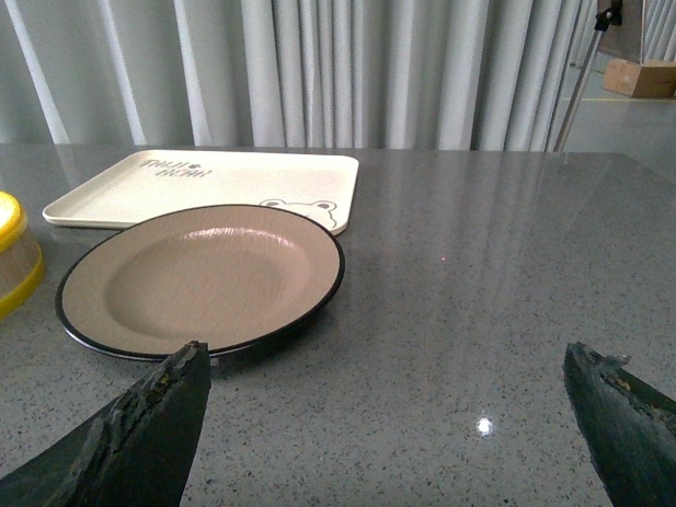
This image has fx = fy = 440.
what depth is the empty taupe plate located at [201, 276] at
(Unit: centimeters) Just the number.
39.1
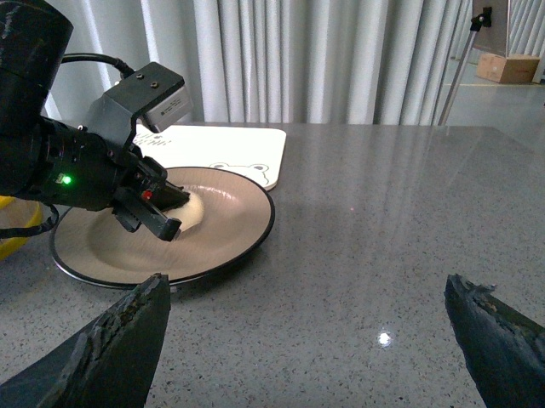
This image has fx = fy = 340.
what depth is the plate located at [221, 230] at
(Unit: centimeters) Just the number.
37.6
